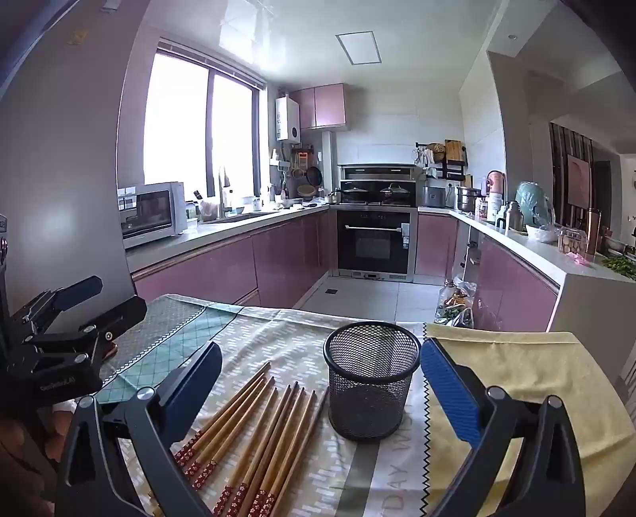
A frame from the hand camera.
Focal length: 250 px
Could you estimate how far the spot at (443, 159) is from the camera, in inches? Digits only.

91.4

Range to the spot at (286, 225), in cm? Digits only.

169.3

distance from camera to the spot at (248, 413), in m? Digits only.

0.238

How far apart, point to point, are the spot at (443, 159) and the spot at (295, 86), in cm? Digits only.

193.2

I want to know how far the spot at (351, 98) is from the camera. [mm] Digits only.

2433

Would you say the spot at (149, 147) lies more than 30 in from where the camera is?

yep

